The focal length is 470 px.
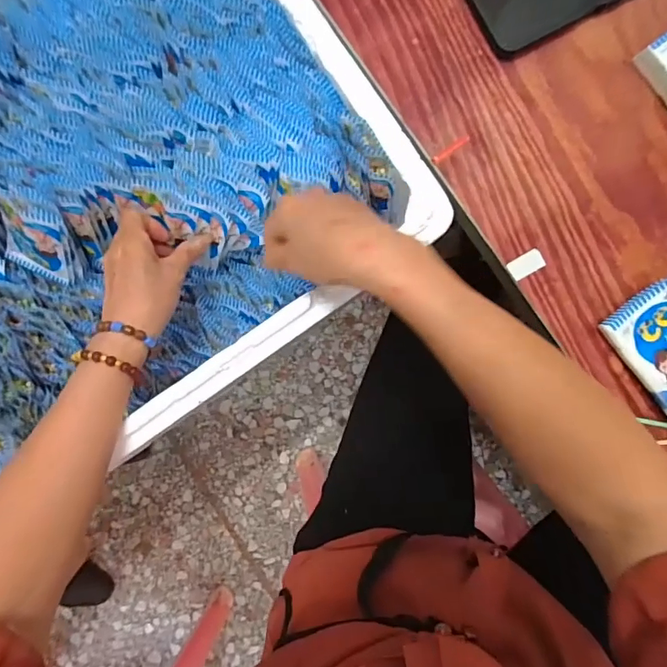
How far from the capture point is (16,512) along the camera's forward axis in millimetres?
305

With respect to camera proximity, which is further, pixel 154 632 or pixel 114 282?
pixel 154 632

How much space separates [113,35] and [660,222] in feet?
1.68

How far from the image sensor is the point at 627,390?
40.6cm

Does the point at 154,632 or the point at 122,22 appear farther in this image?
the point at 154,632

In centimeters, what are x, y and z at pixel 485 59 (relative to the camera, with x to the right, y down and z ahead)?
(13.5, -24.3, 41.3)

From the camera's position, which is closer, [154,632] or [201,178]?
[201,178]

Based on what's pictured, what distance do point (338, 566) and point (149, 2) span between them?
547 millimetres

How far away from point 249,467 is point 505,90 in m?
0.84

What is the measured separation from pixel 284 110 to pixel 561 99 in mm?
246

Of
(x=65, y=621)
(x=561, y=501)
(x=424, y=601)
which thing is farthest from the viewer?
(x=65, y=621)

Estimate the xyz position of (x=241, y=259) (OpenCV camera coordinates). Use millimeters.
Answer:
(-100, -80, 512)

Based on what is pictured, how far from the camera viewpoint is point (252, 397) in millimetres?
1016

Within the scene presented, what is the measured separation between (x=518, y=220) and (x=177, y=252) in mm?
307

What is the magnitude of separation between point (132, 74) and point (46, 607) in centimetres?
42.4

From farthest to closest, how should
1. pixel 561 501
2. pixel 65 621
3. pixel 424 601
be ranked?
pixel 65 621 → pixel 424 601 → pixel 561 501

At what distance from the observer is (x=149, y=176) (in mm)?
423

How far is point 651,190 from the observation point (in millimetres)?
412

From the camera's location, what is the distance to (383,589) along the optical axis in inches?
15.83

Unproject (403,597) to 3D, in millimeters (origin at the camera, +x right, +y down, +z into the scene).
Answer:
(59, 220, 397)

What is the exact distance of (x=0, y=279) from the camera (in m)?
0.49

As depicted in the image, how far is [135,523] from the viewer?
1000 mm

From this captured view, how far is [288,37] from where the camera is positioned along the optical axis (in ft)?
1.33
